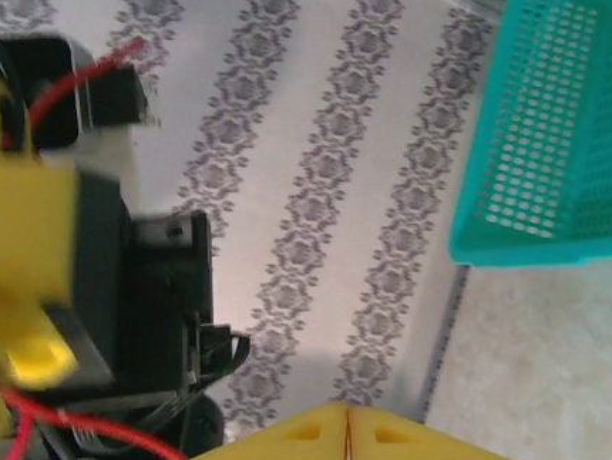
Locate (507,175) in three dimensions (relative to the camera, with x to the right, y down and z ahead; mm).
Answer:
(193, -52, 522)

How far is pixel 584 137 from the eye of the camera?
0.526 metres

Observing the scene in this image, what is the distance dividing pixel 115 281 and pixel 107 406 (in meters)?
0.043

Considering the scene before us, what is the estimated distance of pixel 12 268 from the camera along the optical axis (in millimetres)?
121

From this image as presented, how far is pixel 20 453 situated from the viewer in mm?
257

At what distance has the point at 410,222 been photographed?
766 mm

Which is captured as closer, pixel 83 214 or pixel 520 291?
pixel 83 214

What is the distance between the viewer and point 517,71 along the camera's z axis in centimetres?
53.4

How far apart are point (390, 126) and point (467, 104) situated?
0.396 ft

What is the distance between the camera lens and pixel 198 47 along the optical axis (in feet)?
2.327

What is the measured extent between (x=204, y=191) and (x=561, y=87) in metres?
0.431

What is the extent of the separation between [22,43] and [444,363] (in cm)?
60.4

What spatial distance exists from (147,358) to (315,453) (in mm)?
113

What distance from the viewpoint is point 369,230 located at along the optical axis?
29.74 inches

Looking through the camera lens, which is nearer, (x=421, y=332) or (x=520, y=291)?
(x=520, y=291)

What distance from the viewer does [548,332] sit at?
51.0cm

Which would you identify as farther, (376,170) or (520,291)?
(376,170)

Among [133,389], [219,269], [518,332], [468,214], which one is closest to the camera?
[133,389]

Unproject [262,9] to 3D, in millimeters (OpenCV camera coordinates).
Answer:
(-55, -285, 722)

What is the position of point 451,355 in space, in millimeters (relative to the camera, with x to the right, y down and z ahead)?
(179, 153, 676)

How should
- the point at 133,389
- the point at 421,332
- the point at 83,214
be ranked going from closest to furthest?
the point at 83,214, the point at 133,389, the point at 421,332

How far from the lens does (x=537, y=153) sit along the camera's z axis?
52.7cm

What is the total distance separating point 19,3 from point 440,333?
26.49 inches
